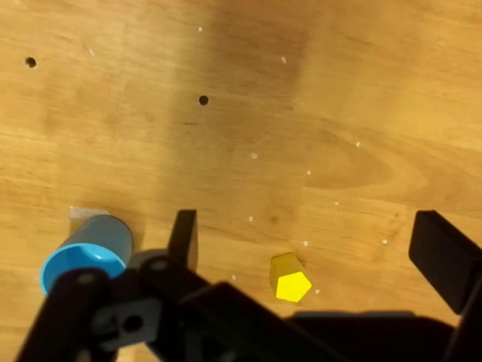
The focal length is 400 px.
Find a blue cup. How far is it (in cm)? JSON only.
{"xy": [104, 241], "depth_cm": 37.1}
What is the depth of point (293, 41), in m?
0.387
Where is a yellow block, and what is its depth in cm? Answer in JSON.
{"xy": [290, 280], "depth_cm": 44.9}
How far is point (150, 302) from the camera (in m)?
0.110
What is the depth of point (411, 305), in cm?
51.4
